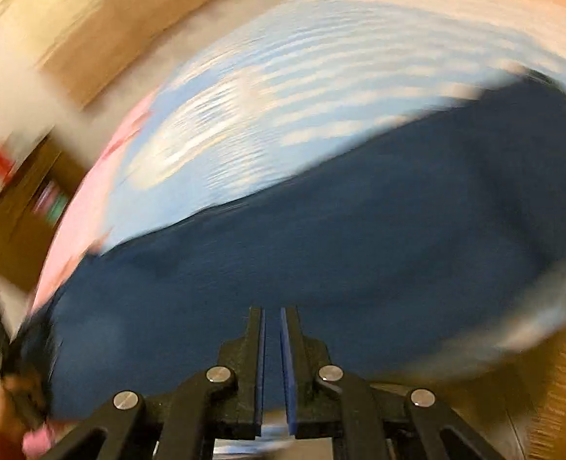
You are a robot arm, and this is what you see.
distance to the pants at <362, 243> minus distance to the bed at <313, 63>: -25.4 centimetres
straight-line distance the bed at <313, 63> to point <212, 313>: 44.5 centimetres
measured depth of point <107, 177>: 69.9 centimetres
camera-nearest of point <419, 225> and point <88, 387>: Point <419, 225>
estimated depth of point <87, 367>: 29.6 centimetres
